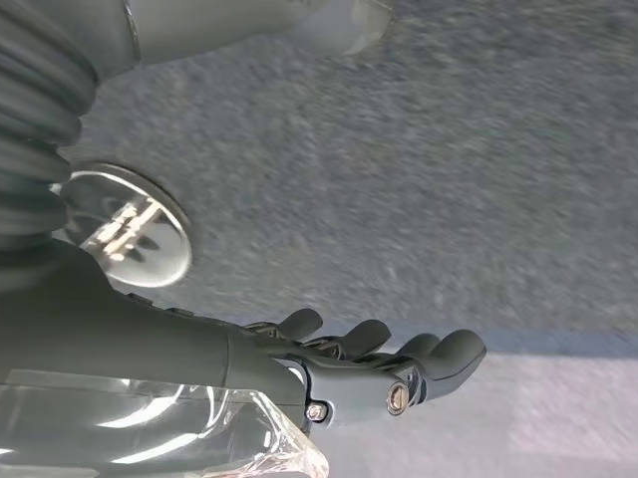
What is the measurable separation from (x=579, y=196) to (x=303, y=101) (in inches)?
23.75

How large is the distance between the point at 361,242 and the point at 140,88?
0.595 meters

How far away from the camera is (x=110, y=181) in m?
1.078

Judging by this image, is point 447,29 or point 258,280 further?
point 258,280

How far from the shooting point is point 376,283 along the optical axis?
1142 millimetres

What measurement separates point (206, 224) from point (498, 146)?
2.409 feet

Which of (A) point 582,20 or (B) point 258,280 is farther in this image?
(B) point 258,280

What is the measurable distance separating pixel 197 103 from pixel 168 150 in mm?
155

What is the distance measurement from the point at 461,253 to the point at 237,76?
636 mm

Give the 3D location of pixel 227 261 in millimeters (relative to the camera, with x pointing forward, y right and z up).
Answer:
(1214, -249, -62)

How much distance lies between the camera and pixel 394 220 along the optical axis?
39.38 inches

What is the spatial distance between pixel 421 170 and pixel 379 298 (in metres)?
0.416

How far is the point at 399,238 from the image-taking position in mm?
1031

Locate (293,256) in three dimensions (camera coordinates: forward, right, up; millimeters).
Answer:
(1148, -65, -46)

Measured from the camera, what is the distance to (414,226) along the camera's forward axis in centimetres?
99.8

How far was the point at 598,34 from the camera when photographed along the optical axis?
67.1 centimetres

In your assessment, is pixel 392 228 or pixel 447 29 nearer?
pixel 447 29

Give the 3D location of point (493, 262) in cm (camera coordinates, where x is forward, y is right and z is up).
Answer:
(101.1, 42.6, -5.7)

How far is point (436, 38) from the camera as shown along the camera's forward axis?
0.737 m

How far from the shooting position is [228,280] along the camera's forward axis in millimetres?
1262

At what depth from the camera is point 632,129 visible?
0.746 metres
